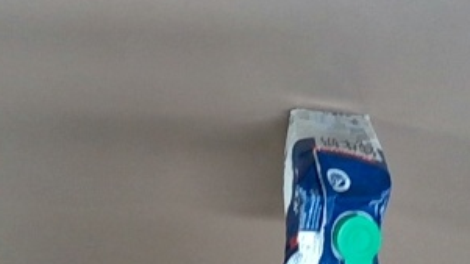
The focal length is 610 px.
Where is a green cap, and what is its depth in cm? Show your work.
Location: (355, 231)
Edges: (334, 242), (380, 242)
Span in pixels = 380 − 334 = 46 px
Actual span ≈ 3.0 cm
Distance from the camera = focal length × actual span / span in pixels = 610 × 3.0 / 46 = 39.8 cm
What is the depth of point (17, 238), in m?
0.639
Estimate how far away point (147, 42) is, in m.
0.594
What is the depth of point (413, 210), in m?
0.593
